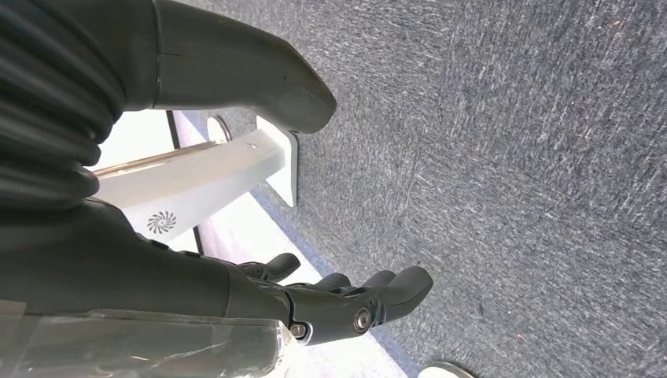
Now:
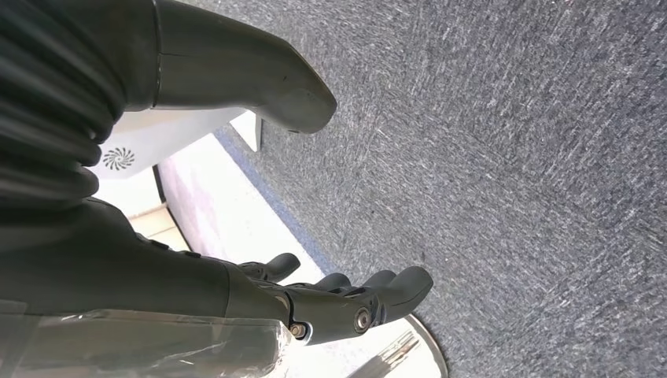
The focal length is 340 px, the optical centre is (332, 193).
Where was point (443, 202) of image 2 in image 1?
[498, 248]
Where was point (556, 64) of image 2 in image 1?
[613, 89]
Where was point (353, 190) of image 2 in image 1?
[396, 241]
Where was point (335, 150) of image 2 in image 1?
[373, 199]
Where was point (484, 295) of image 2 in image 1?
[562, 354]
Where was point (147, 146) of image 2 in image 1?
[188, 208]
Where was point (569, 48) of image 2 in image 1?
[626, 71]
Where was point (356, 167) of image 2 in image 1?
[397, 216]
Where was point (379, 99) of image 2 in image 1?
[416, 145]
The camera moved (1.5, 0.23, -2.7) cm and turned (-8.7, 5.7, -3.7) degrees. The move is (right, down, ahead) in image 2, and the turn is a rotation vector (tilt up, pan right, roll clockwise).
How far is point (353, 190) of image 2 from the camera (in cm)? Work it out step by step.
Same point in image 1: (396, 241)
Lens distortion: small
With the camera's turn undone = (396, 241) rotated by (8.7, -5.7, 3.7) degrees = (359, 192)
Shift in x = 359 - 353 = 6 px, too small to triangulate
Estimated depth ~ 92.0 cm
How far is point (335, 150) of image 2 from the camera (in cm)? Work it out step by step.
Same point in image 1: (373, 199)
Lens distortion: small
With the camera's turn undone = (373, 199) rotated by (8.7, -5.7, 3.7) degrees = (340, 149)
Shift in x = 340 - 335 = 5 px, too small to triangulate
Estimated depth ~ 91.3 cm
